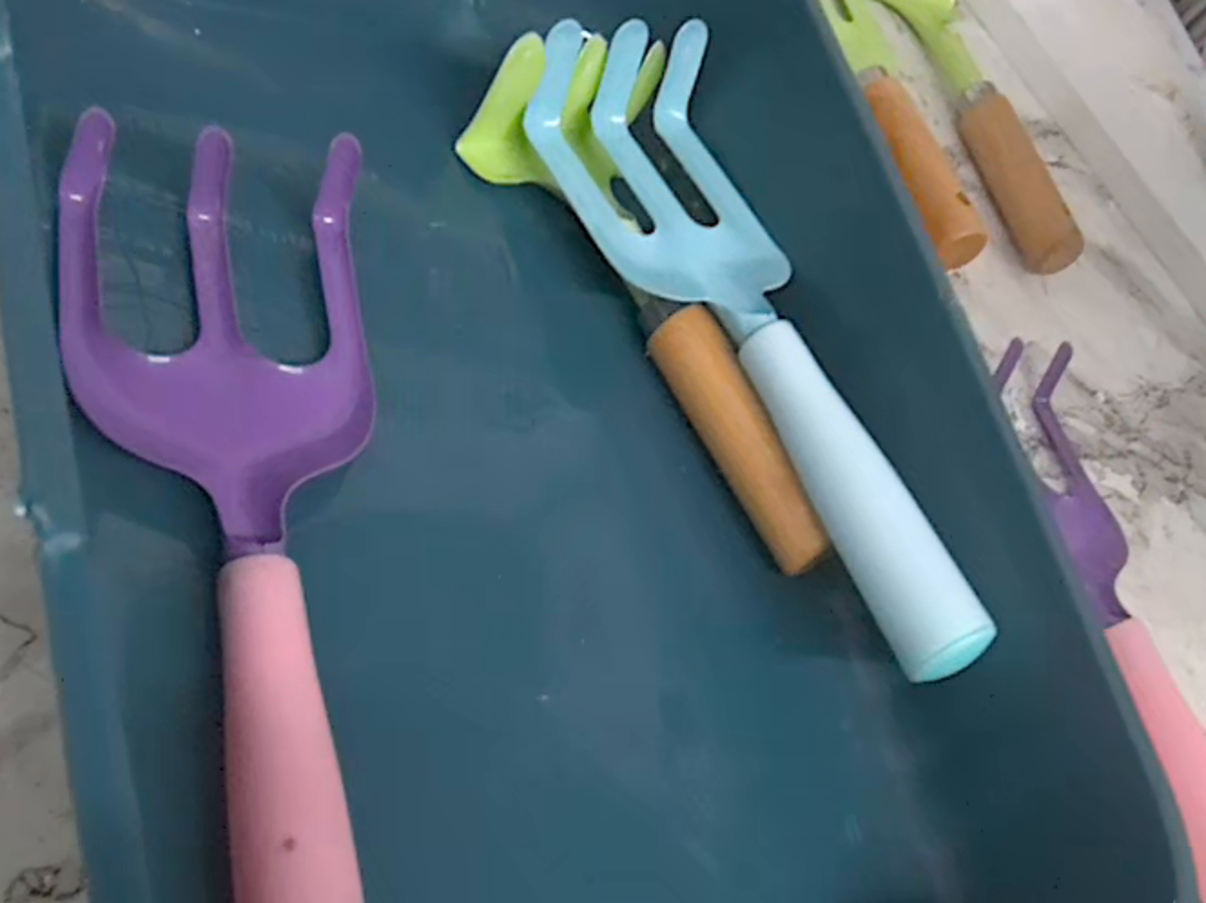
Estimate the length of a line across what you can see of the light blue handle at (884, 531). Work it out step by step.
True span ≈ 10.5 cm
Edges: (768, 321), (960, 669)
Span in the image = √((960 - 768)² + (669 - 321)²) = 397 px
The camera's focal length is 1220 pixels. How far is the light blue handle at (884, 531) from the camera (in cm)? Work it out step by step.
Depth = focal length × true span / span in the image = 1220 × 10.5 / 397 = 32.3 cm
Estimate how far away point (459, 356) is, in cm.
32.9
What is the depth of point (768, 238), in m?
0.382
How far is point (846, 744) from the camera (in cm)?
33.9
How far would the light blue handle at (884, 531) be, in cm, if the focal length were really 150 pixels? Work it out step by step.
Depth = focal length × true span / span in the image = 150 × 10.5 / 397 = 4.0 cm
